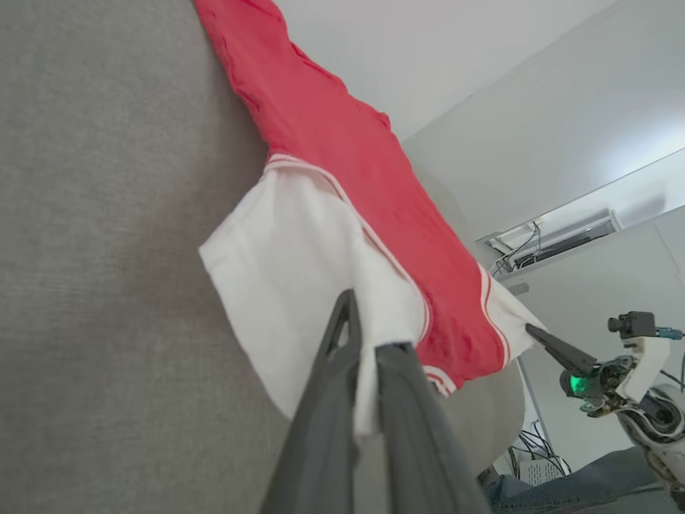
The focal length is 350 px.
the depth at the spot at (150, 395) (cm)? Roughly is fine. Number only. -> 16
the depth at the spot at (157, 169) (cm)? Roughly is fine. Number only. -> 19
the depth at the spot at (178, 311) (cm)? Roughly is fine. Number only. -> 18
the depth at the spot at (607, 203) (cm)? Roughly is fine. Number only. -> 170
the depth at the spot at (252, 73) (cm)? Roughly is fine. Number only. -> 26
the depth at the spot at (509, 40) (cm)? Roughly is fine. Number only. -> 62
